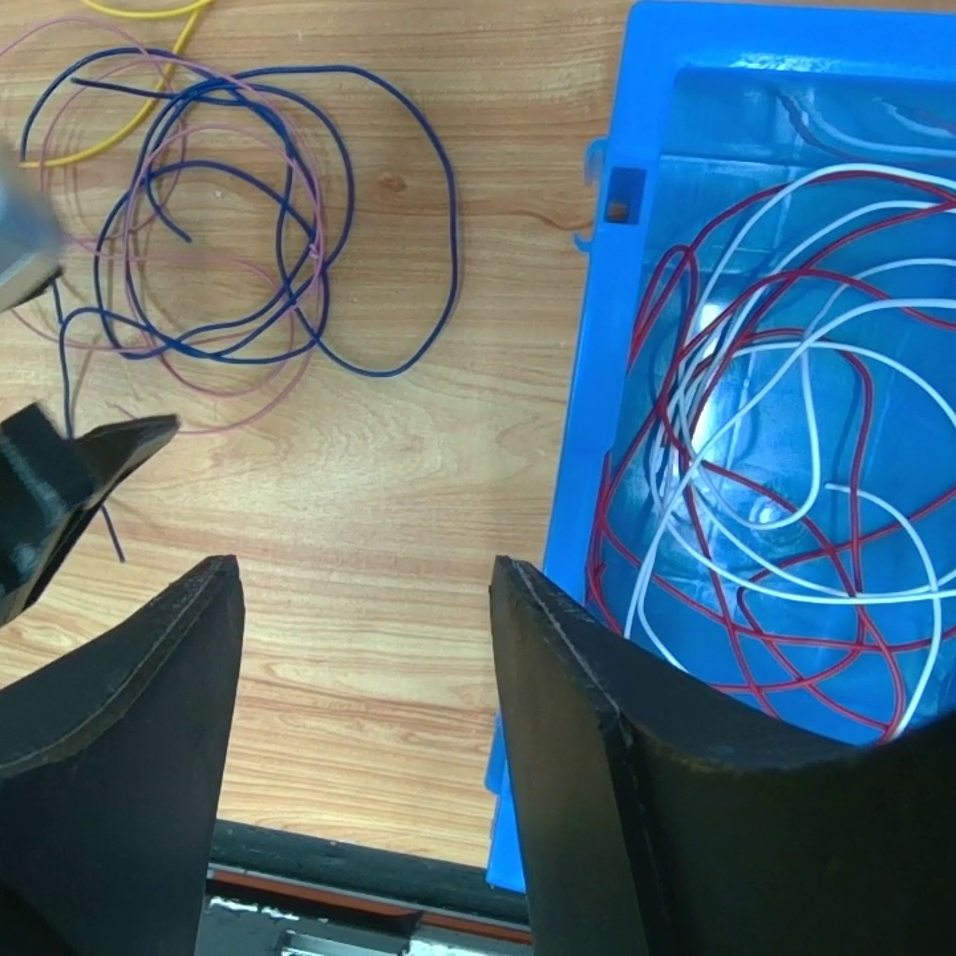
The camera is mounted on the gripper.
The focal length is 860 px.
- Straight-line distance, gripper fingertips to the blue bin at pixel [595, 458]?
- 2.6 inches
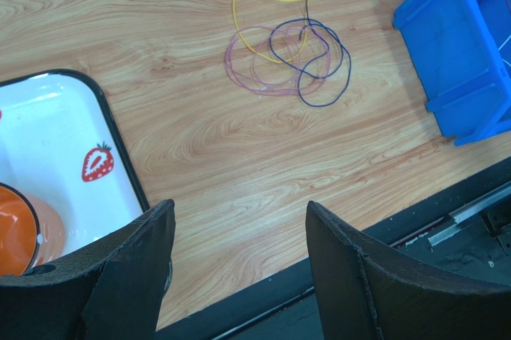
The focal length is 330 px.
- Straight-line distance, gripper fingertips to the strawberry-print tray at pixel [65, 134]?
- 10.7 inches
